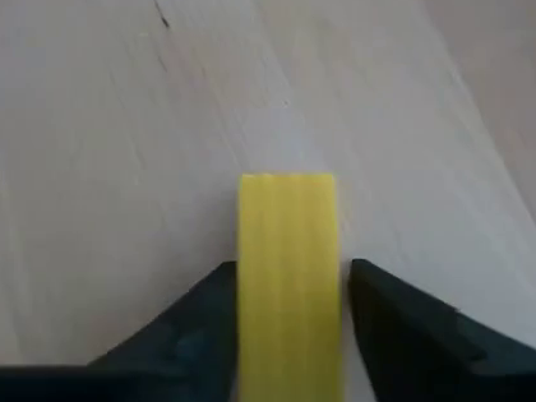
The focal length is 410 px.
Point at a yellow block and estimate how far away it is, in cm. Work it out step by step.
Position in the image: (291, 394)
Edge pixels: (239, 310), (340, 310)
Apparent span = 340 - 239 = 101 px
Physical span ≈ 2.2 cm
Distance = focal length · physical span / apparent span = 410 · 2.2 / 101 = 8.9 cm
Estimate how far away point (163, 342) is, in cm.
6.4
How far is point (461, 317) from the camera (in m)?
0.072
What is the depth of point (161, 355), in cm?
6.0
